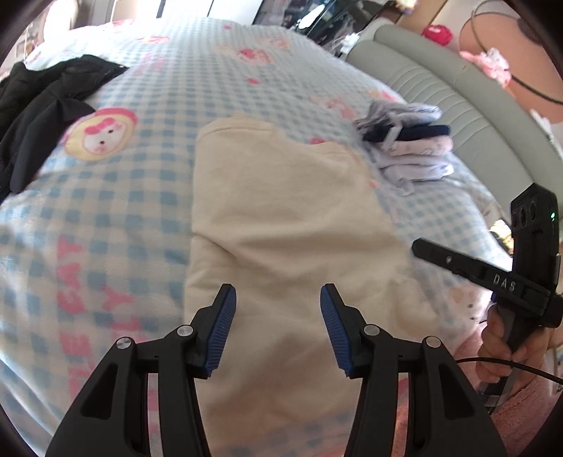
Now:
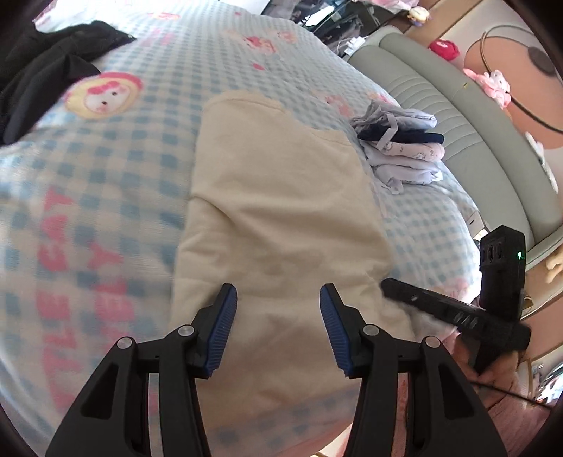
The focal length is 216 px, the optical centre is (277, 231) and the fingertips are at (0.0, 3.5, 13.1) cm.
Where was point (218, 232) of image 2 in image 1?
[221, 267]
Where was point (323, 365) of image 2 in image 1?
[335, 384]
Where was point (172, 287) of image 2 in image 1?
[182, 321]
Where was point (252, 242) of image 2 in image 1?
[256, 272]
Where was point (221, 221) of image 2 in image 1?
[223, 256]
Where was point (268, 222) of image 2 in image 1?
[270, 251]
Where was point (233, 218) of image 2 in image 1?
[234, 252]
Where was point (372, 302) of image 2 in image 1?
[383, 310]
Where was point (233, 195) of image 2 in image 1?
[232, 229]
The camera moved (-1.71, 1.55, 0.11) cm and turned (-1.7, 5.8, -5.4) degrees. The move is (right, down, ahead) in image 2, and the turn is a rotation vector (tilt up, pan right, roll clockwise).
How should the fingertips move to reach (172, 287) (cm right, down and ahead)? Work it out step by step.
In image 1: (182, 321)
Lens distortion: too large to triangulate
Depth by eye: about 11.9 cm
Right of the camera: about -6.4 cm
Down from the camera: about 3.4 cm
From the fingertips = (right, down, depth) - fingertips = (-6.4, 3.4, 11.9) - (0.0, 3.5, 13.1) = (-6.4, -0.1, -1.2) cm
Between the fingers? no
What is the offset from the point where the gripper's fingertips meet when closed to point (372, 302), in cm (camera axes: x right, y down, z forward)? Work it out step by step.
In image 1: (383, 310)
Lens distortion: too large to triangulate
Depth by eye: about 15.9 cm
Right of the camera: about 7.8 cm
Down from the camera: about 5.8 cm
From the fingertips = (right, down, depth) - fingertips = (7.8, 5.8, 15.9) - (0.0, 3.5, 13.1) = (7.8, 2.3, 2.8) cm
Between the fingers? no
